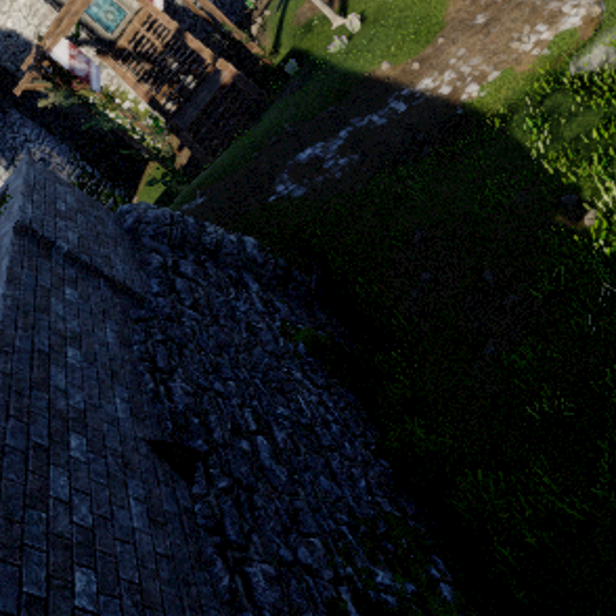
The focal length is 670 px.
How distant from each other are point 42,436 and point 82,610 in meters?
1.64

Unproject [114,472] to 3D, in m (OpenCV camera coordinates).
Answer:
(-1.67, 1.41, 5.82)

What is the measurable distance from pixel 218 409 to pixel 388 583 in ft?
9.09

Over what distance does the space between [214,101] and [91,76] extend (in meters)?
4.50

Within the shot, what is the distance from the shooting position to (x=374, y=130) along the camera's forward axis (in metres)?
17.8

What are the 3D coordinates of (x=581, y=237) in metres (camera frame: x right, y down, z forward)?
(4.23, -1.10, 10.33)

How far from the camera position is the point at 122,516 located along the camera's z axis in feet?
17.7

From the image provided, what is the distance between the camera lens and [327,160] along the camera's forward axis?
17780mm

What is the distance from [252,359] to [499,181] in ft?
19.6

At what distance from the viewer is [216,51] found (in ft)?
114

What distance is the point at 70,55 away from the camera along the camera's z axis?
23599 mm

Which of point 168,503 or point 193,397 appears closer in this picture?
point 168,503

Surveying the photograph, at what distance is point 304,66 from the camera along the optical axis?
23.3m

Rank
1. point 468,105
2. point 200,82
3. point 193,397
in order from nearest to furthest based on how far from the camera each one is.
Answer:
point 193,397 → point 468,105 → point 200,82

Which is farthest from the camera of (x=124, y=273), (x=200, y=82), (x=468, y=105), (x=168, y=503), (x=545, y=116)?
(x=200, y=82)

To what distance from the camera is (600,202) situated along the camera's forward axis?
10.7m

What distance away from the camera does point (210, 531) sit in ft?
20.1

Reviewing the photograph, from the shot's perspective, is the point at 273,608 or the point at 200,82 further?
the point at 200,82

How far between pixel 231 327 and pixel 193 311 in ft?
2.16

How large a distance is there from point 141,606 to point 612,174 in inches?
391

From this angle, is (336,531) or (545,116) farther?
(545,116)

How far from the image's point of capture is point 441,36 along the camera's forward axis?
755 inches

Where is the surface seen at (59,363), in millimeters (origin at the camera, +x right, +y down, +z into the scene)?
(-2462, 541, 6675)
